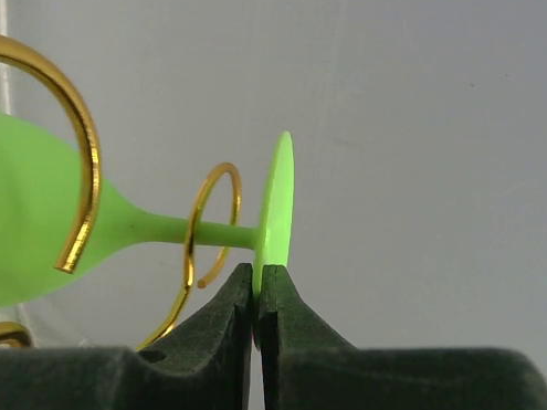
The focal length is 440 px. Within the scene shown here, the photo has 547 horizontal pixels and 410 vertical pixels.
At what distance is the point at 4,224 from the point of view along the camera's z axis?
0.139 metres

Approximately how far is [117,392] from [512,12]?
342 mm

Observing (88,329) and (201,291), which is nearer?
(201,291)

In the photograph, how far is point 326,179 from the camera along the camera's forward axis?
14.29 inches

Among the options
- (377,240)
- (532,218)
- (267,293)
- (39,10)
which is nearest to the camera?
(267,293)

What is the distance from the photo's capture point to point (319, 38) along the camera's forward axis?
0.334m

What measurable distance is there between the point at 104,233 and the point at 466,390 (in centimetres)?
14.3

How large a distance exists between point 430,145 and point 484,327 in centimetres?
16.0

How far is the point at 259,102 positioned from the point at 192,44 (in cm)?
7.3

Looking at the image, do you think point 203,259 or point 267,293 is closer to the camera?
point 267,293

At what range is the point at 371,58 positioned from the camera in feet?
1.071

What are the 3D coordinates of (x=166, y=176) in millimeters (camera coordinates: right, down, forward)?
(-99, -26, 406)

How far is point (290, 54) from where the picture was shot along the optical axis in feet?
1.127

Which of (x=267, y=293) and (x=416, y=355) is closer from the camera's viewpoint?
(x=416, y=355)

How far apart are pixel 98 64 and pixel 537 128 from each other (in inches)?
14.28

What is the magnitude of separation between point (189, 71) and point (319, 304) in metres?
0.235

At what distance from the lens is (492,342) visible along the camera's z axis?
35.7cm

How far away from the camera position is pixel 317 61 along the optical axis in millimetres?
339

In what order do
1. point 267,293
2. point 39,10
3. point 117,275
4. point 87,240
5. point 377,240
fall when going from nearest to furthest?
point 267,293, point 87,240, point 377,240, point 39,10, point 117,275

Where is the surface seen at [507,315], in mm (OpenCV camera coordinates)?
(191, 90, 347)

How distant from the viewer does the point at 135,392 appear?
32 mm

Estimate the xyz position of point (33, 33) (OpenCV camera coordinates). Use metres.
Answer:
(-0.221, -0.158, 0.404)

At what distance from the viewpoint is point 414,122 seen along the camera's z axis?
0.329 meters
